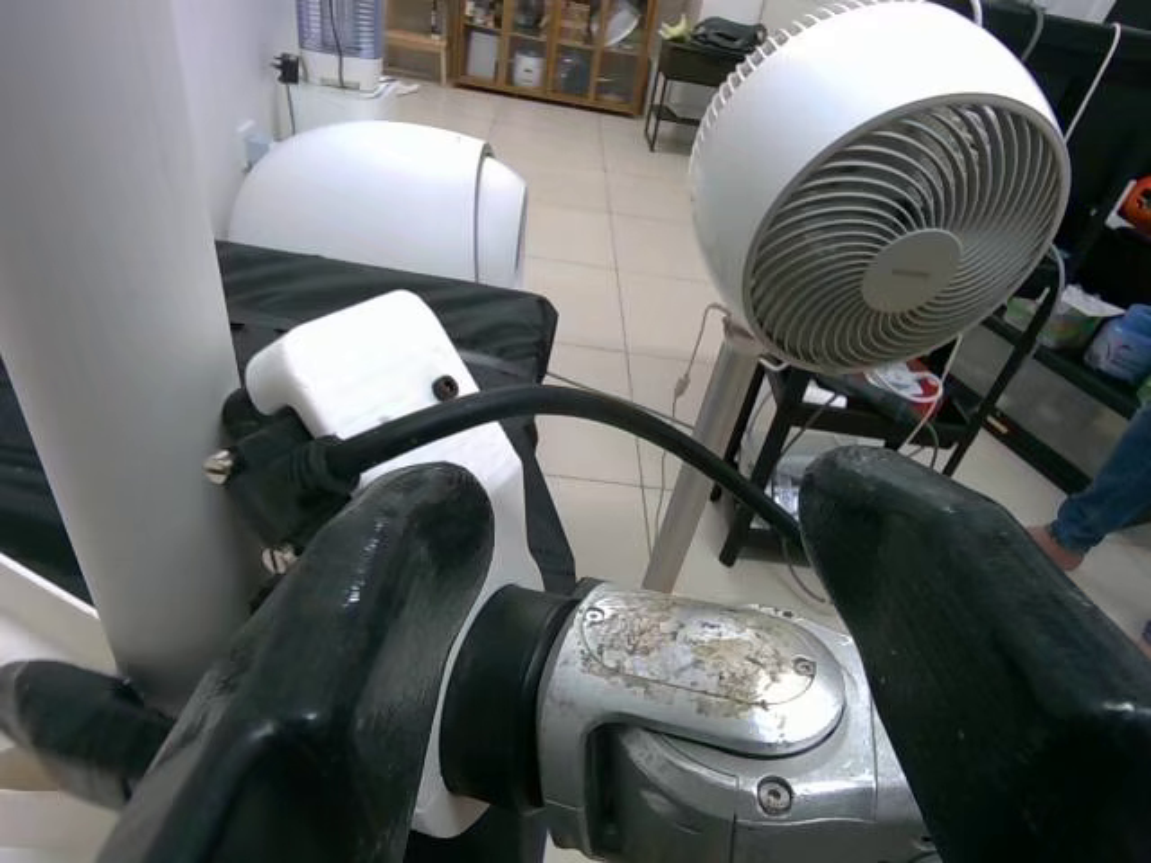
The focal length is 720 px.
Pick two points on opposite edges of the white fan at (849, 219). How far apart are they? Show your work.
True span ≈ 26.6 cm
Edges: (768, 41), (912, 357)
Span in pixels = √((912 − 768)² + (357 − 41)²) = 347 px
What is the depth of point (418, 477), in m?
0.091
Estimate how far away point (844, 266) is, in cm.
51.4
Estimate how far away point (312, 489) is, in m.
0.119
